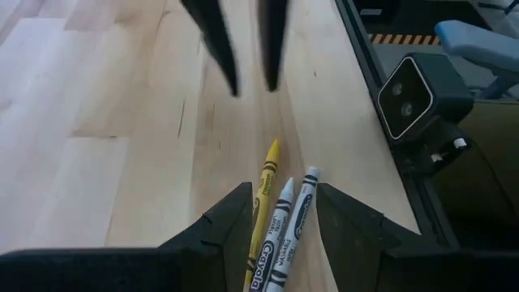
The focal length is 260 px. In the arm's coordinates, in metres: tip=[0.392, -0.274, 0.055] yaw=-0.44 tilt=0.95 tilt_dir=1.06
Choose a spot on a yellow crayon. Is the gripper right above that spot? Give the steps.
Yellow crayon: pixel (260, 211)
Going straight down, the gripper lands at: (272, 228)
Gap right in the picture: about -0.007 m
Gap up in the picture: about 0.010 m
Picture right, in the arm's axes = (cos(yaw), sin(yaw)) = (cos(-0.44), sin(-0.44)) = (0.905, -0.426)
Picture up, in the arm's axes = (-sin(yaw), cos(yaw)) = (0.426, 0.905)
Move = gap right * picture right + gap up * picture up = -0.007 * (0.905, -0.426) + 0.010 * (0.426, 0.905) = (-0.002, 0.012) m
Goal = tip + move = (0.392, -0.274) + (-0.002, 0.012) = (0.390, -0.262) m
Length of the move = sqrt((-0.002)^2 + 0.012^2) = 0.012 m
Lined up (within 0.02 m)? 0.012 < 0.02, so yes
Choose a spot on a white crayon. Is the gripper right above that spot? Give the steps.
White crayon: pixel (294, 228)
Going straight down, the gripper lands at: (272, 228)
Gap right in the picture: about 0.013 m
Gap up in the picture: about -0.001 m
Picture right, in the arm's axes = (cos(yaw), sin(yaw)) = (cos(-0.44), sin(-0.44)) = (0.905, -0.426)
Picture up, in the arm's axes = (-sin(yaw), cos(yaw)) = (0.426, 0.905)
Move = gap right * picture right + gap up * picture up = 0.013 * (0.905, -0.426) + (-0.001) * (0.426, 0.905) = (0.011, -0.006) m
Goal = tip + move = (0.392, -0.274) + (0.011, -0.006) = (0.403, -0.280) m
Length of the move = sqrt(0.011^2 + (-0.006)^2) = 0.013 m
Lined up (within 0.02 m)? 0.013 < 0.02, so yes
